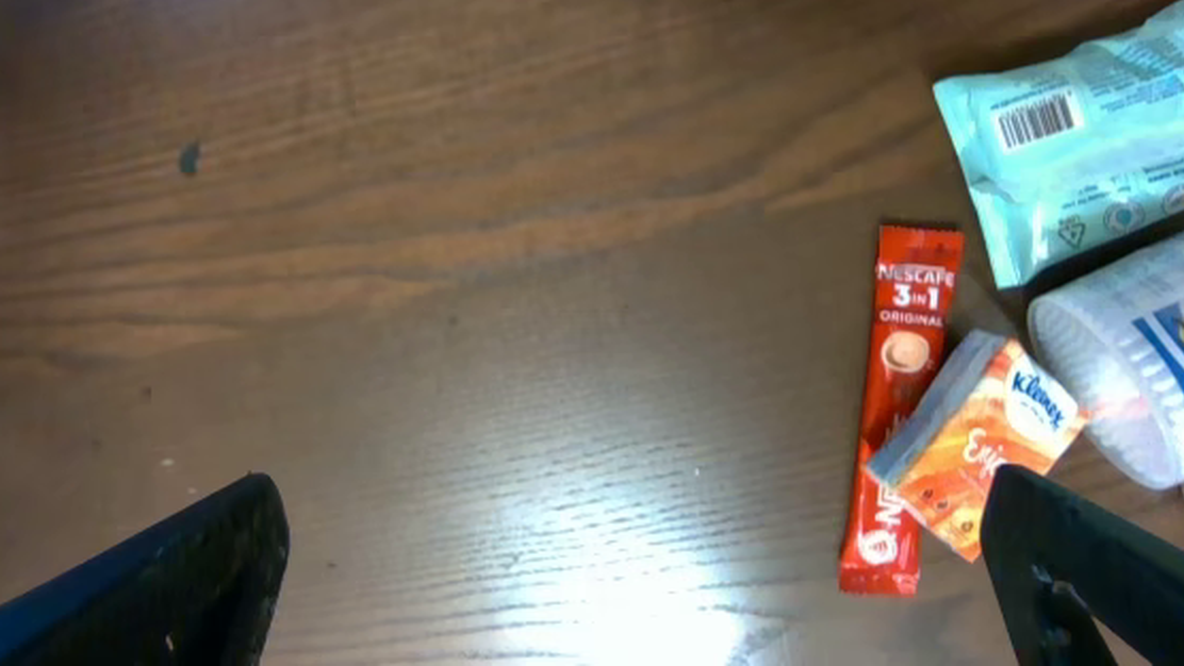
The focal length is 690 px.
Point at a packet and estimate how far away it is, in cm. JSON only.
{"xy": [1108, 135], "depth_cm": 25.3}
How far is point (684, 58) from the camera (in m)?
0.295
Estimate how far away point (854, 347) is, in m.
0.295
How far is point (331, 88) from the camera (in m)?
0.311
